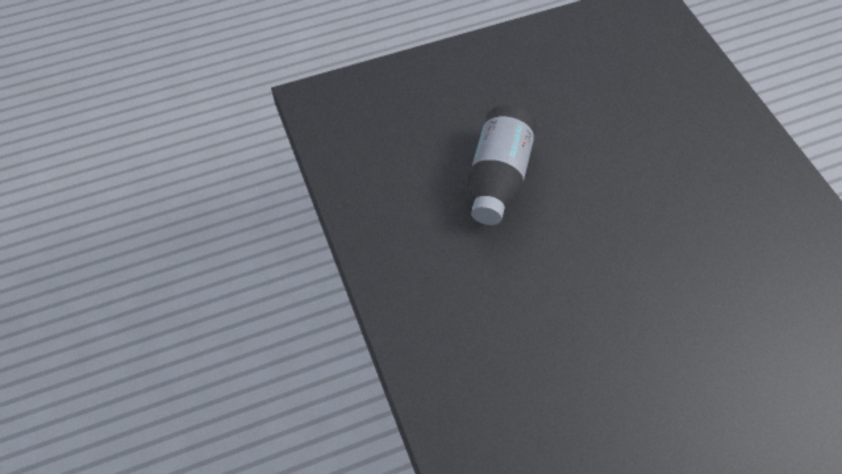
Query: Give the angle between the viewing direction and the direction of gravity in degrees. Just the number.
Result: 31
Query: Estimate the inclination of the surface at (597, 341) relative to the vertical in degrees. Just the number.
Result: 90
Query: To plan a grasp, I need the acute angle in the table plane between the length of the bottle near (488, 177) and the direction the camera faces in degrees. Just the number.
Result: 14
